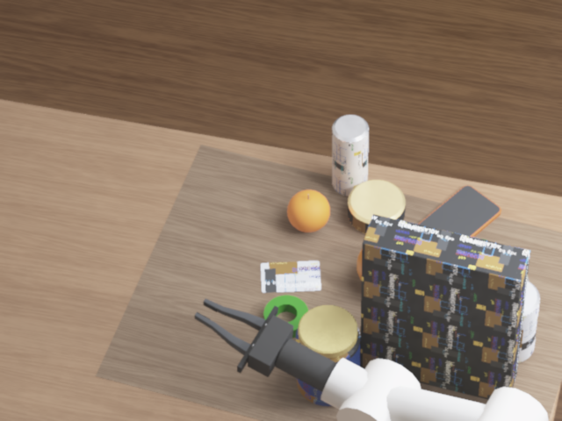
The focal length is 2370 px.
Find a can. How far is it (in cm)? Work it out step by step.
Location: (349, 153)
Opposite edges: (332, 155), (367, 155)
Size in pixels = 367 - 332 = 35 px
True size ≈ 5.2 cm
Distance from the camera = focal length * true size / size in pixels = 2370 * 5.2 / 35 = 352.1 cm
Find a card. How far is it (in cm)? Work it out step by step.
Location: (291, 276)
Opposite edges: (262, 278), (320, 275)
Size in pixels = sqrt((320 - 262)^2 + (278 - 275)^2) = 58 px
True size ≈ 8.5 cm
Distance from the camera = focal length * true size / size in pixels = 2370 * 8.5 / 58 = 347.3 cm
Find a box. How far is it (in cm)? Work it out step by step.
Location: (443, 305)
Opposite edges: (361, 290), (521, 327)
Size in pixels = sqrt((521 - 361)^2 + (327 - 290)^2) = 164 px
True size ≈ 22.1 cm
Distance from the camera = focal length * true size / size in pixels = 2370 * 22.1 / 164 = 319.4 cm
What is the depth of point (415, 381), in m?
3.10
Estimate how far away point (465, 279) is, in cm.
312.1
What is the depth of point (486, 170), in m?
4.54
